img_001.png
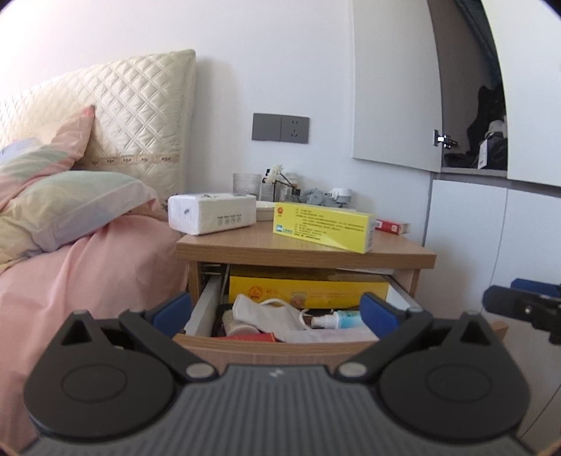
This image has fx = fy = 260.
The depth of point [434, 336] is 7.7 centimetres.
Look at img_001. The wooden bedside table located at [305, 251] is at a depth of 34.9 centimetres.
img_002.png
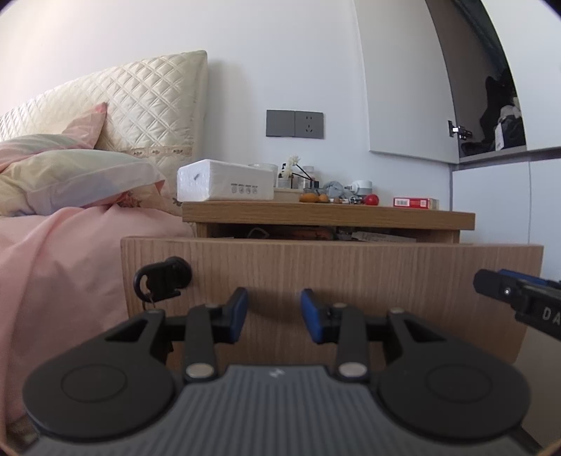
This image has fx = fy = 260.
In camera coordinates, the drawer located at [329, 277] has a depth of 15.9 centimetres.
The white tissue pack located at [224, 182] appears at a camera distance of 35.1 centimetres.
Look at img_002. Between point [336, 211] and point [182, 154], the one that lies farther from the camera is point [182, 154].
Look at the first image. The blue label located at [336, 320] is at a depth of 37.5 centimetres.
